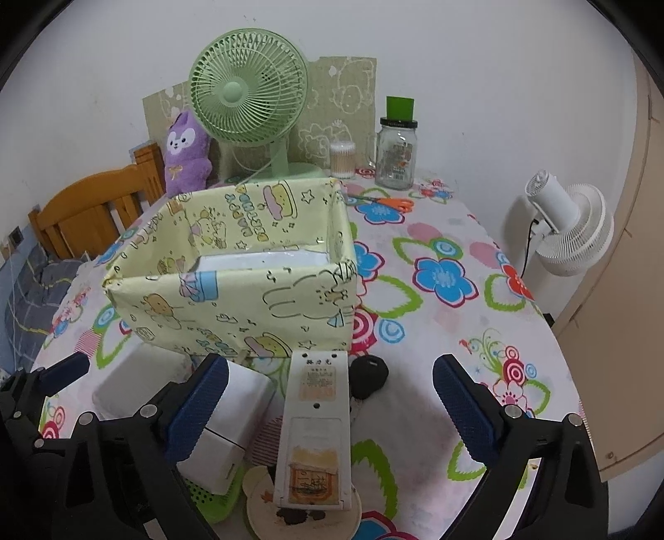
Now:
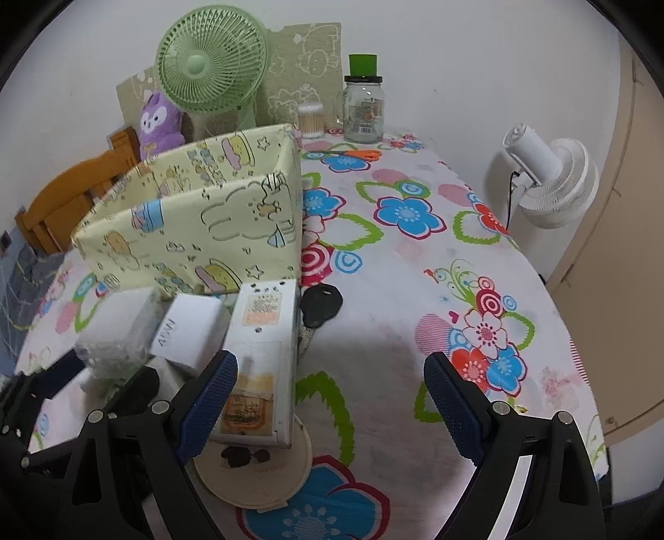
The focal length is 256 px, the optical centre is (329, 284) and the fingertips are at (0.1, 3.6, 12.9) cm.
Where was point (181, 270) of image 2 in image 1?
[229, 337]
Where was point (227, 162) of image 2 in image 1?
[267, 211]
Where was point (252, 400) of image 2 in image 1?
[318, 474]
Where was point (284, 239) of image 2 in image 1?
[343, 320]
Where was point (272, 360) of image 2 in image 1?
[333, 437]
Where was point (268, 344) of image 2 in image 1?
[328, 420]
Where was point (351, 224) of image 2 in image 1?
[392, 288]
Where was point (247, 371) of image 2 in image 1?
[310, 447]
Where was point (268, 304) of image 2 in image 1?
[323, 378]
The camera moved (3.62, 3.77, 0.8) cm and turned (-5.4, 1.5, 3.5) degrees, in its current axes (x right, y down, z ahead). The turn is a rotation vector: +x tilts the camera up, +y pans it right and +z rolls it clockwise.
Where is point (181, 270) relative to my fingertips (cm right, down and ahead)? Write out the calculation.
In image 1: (229, 337)
Lens distortion: too large to triangulate
Depth by eye ≈ 17.4 cm
Right of the camera ≈ -11.4 cm
Down from the camera ≈ -1.1 cm
Offset = (right, down, depth) − fingertips = (-11.4, -1.1, 17.4) − (0.1, 3.6, 12.9) = (-11.5, -4.7, 4.5) cm
Between the fingers? no
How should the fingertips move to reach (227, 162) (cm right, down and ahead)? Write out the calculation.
In image 1: (267, 211)
Lens distortion: too large to triangulate
Depth by eye ≈ 25.7 cm
Right of the camera ≈ -11.9 cm
Down from the camera ≈ -14.2 cm
Offset = (right, down, depth) − fingertips = (-11.9, -14.2, 25.7) − (0.1, 3.6, 12.9) = (-12.0, -17.8, 12.8) cm
Between the fingers? no
